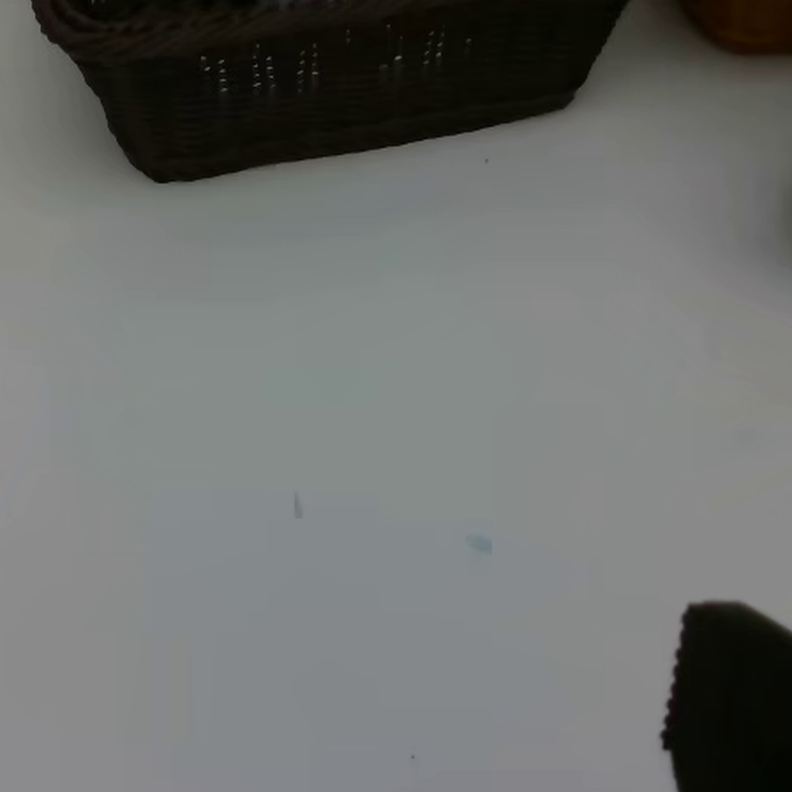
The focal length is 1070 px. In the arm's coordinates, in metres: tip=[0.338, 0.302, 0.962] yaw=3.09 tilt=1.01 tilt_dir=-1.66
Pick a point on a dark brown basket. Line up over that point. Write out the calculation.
Dark brown basket: at (214, 85)
Going straight down, the gripper lands: below the image
Gap right in the image ≈ -0.018 m
Gap up in the image ≈ 0.340 m
Image right, in the arm's axes = (cos(yaw), sin(yaw)) = (cos(3.09), sin(3.09)) = (-0.999, 0.052)
Image up, in the arm's axes = (-sin(yaw), cos(yaw)) = (-0.052, -0.999)
Move = gap right * image right + gap up * image up = -0.018 * (-0.999, 0.052) + 0.340 * (-0.052, -0.999) = (0.000, -0.341) m
Target = tip + move = (0.338, 0.302) + (0.000, -0.341) = (0.338, -0.039) m
Distance to move = sqrt(0.000^2 + (-0.341)^2) = 0.341 m
Lined up before the move (within 0.02 m)? 0.341 >= 0.02, so no
